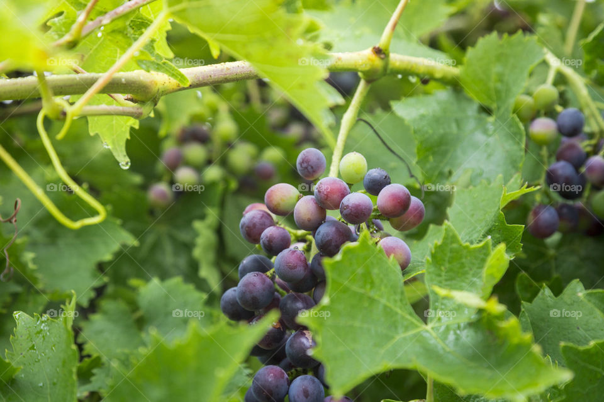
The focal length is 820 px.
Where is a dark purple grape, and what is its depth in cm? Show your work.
Position in the image: (301, 349)
Endpoints: (298, 329), (304, 368)
Span in pixels = sqrt((304 - 298)**2 + (368 - 329)**2) = 39 px
True span ~ 1.5 cm
Distance = focal length * true span / span in pixels = 820 * 1.5 / 39 = 31.5 cm
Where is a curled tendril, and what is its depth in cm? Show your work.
Position in the image: (394, 153)
Endpoints: (359, 117), (423, 199)
Span in pixels = sqrt((423 - 359)**2 + (199 - 117)**2) = 104 px
True span ~ 5.2 cm
Distance = focal length * true span / span in pixels = 820 * 5.2 / 104 = 41.0 cm
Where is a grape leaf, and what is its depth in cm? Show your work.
Position in the image: (461, 138)
Endpoints: (393, 108), (520, 163)
Span in pixels = sqrt((520 - 393)**2 + (163 - 108)**2) = 138 px
True span ~ 7.4 cm
Distance = focal length * true span / span in pixels = 820 * 7.4 / 138 = 44.0 cm
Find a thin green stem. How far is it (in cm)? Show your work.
Position in the image: (63, 178)
Endpoints: (37, 119), (89, 224)
Span in pixels = sqrt((89 - 37)**2 + (224 - 119)**2) = 117 px
True span ~ 4.4 cm
Distance = focal length * true span / span in pixels = 820 * 4.4 / 117 = 30.8 cm
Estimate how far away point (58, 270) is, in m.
0.452
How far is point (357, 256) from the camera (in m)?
0.301
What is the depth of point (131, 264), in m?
0.492
